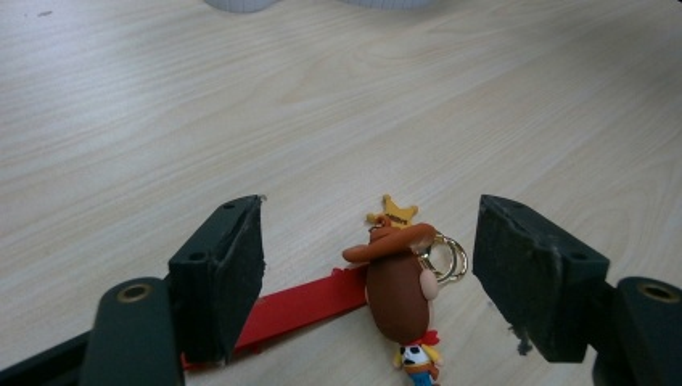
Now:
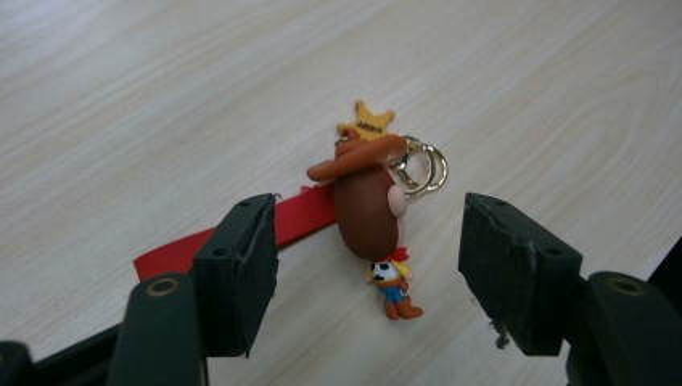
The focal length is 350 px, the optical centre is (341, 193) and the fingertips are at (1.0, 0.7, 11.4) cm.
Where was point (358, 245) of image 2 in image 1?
[390, 326]
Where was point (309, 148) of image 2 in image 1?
[340, 234]
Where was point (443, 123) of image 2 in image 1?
[460, 219]
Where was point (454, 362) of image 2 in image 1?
out of view
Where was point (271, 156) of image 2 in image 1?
[305, 239]
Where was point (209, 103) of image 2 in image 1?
[254, 187]
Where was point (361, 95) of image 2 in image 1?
[387, 191]
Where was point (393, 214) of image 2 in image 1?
[425, 296]
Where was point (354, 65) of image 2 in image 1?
[382, 165]
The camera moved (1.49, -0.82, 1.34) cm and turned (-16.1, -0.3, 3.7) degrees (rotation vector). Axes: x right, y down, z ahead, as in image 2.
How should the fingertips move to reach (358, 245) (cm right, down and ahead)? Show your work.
Same point in image 1: (390, 326)
Lens distortion: small
Corrected for the turn = (390, 326) rotated by (16.1, 0.3, -3.7) degrees = (394, 219)
Disparity in x = 394 - 358 = 36 px
Pixels from centre = 394 - 341 = 53 px
Depth = (focal length × move right - pixels from centre × move ahead) / disparity = (350 × 1.49 - 53 × 1.34) / 36 = (521.5 - 71.02) / 36 = 450.48 / 36 = 12.5 cm
Right of the camera = (x - centre x) × depth / focal length = (358 - 341) × 12.5 / 350 = 0.6 cm
Down from the camera = (y - centre y) × depth / focal length = (245 - 193) × 12.5 / 350 = 1.9 cm
From the fingertips = (right, down, depth) - fingertips = (0.6, 1.9, 12.5) - (1.0, 0.7, 11.4) = (-0.4, 1.2, 1.1) cm
Would closing now pinch that exact spot? maybe
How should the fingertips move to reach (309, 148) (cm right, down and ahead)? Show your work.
Same point in image 1: (340, 234)
Lens distortion: small
Corrected for the turn = (340, 234) rotated by (16.1, 0.3, -3.7) degrees = (341, 135)
Disparity in x = 341 - 309 = 32 px
Pixels from centre = 341 - 341 = 0 px
Depth = (focal length × move right - pixels from centre × move ahead) / disparity = (350 × 1.49 - 0 × 1.34) / 32 = (521.5 - 0) / 32 = 521.5 / 32 = 16.3 cm
Right of the camera = (x - centre x) × depth / focal length = (309 - 341) × 16.3 / 350 = -1.5 cm
Down from the camera = (y - centre y) × depth / focal length = (148 - 193) × 16.3 / 350 = -2.1 cm
From the fingertips = (right, down, depth) - fingertips = (-1.5, -2.1, 16.3) - (1.0, 0.7, 11.4) = (-2.5, -2.8, 4.9) cm
Would closing now pinch that exact spot? no
